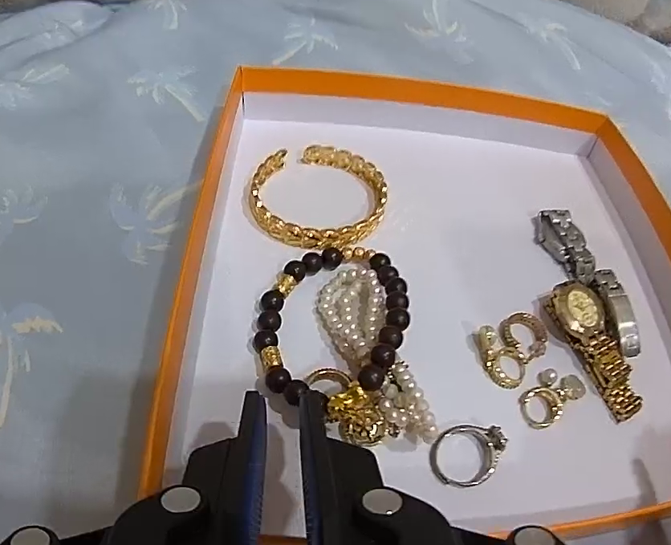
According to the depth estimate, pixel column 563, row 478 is 14.1 centimetres from the camera.
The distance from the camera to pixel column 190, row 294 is 14.7 centimetres.
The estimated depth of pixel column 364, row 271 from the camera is 18.0 centimetres.
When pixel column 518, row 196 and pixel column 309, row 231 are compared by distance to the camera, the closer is pixel column 309, row 231.
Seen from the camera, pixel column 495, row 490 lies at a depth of 13.8 centimetres.
